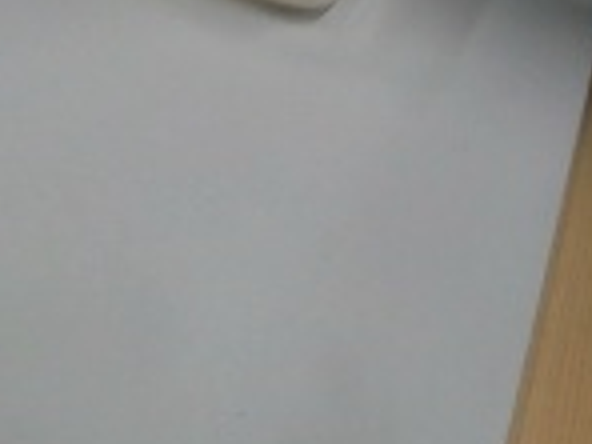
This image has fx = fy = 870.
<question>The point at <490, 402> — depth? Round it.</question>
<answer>approx. 22cm</answer>
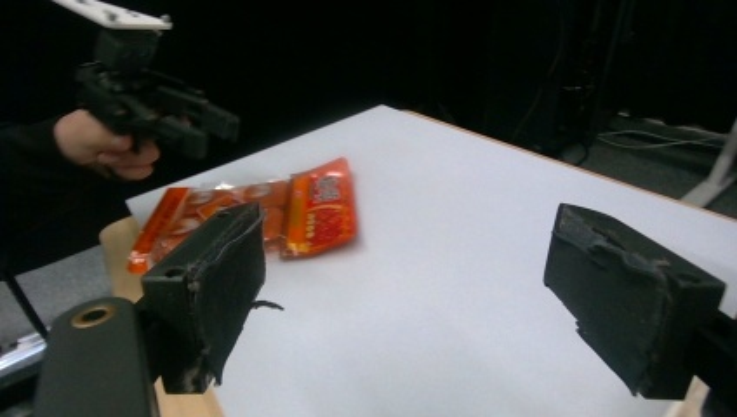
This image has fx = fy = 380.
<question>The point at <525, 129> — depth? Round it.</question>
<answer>approx. 164cm</answer>
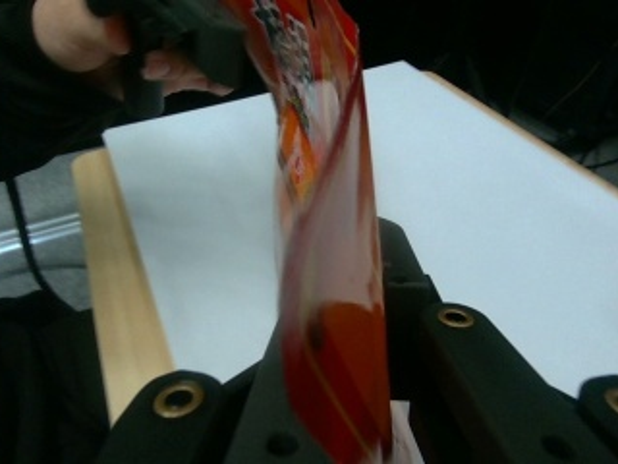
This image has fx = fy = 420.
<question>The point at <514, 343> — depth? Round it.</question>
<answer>approx. 34cm</answer>
